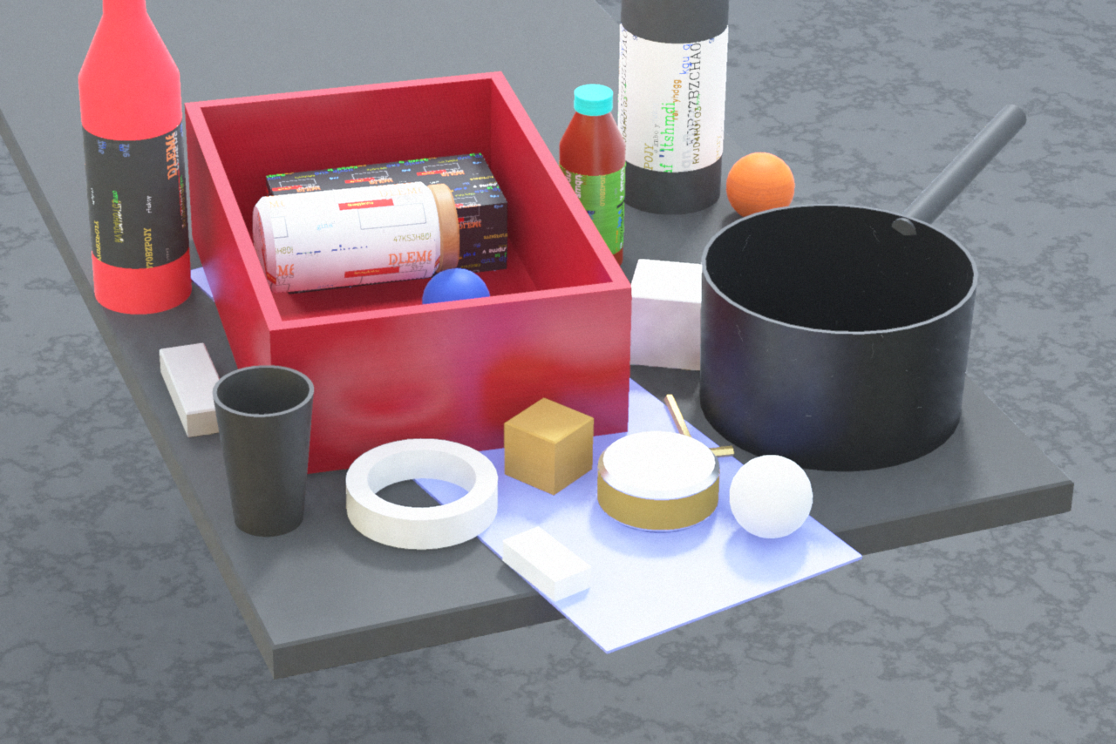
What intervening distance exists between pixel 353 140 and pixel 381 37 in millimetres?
396

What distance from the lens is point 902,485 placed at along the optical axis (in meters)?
2.074

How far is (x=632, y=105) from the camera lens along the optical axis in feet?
7.873

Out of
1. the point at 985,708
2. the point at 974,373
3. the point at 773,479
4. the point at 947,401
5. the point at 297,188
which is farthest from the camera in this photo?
the point at 974,373

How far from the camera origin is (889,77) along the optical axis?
4318 mm

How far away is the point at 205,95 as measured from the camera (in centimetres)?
262.6

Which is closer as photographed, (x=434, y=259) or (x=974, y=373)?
(x=434, y=259)

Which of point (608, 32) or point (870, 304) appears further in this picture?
point (608, 32)

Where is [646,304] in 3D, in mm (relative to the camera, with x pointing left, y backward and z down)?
(-66, -2188, -51)

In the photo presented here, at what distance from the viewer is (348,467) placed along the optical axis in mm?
2079

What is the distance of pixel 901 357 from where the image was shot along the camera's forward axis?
6.715 feet

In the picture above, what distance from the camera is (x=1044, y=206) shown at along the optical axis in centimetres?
396.0

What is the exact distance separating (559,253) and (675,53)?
0.237 meters

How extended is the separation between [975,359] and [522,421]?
163.6 cm

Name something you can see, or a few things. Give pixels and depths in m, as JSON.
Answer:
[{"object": "bottle", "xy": [596, 163], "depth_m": 2.291}, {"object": "cup", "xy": [265, 445], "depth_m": 1.960}]

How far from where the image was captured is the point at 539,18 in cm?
278.5

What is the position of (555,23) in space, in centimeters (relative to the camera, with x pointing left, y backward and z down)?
(0.2, -277.6, -33.2)

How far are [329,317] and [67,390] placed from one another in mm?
1542
